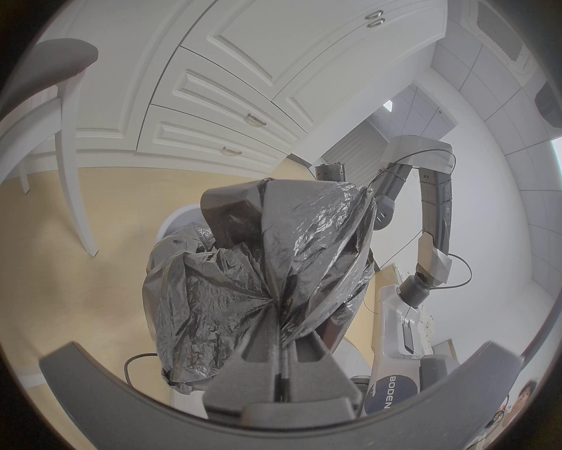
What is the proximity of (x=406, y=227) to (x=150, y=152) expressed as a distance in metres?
2.699

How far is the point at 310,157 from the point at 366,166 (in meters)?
4.071

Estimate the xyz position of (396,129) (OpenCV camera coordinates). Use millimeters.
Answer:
(3675, -3070, 3577)

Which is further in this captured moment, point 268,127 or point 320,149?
point 320,149

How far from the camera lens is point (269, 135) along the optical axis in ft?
2.276

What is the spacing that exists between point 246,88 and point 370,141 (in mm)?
6209

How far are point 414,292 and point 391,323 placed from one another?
0.116 meters

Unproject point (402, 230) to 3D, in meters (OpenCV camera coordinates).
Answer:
(1.772, 0.076, 1.853)

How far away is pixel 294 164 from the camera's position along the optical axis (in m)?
2.046

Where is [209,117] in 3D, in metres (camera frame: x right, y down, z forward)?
(-0.257, -0.387, 0.443)

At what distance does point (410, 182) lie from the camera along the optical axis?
1683mm

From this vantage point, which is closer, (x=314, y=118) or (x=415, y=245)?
(x=314, y=118)

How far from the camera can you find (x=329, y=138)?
2.035 m

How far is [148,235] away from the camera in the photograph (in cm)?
36.9

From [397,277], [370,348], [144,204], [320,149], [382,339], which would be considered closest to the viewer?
[382,339]

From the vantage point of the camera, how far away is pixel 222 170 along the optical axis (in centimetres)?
75.9

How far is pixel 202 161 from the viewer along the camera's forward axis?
2.036 ft

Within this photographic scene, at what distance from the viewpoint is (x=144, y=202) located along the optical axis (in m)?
0.403

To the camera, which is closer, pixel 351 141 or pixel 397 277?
pixel 397 277

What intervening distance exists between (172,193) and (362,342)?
150.2 cm

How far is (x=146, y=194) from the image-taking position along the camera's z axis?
0.418 m

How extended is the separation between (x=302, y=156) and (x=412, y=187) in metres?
1.663

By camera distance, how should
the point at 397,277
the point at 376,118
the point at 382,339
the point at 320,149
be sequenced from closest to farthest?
the point at 382,339 → the point at 397,277 → the point at 320,149 → the point at 376,118
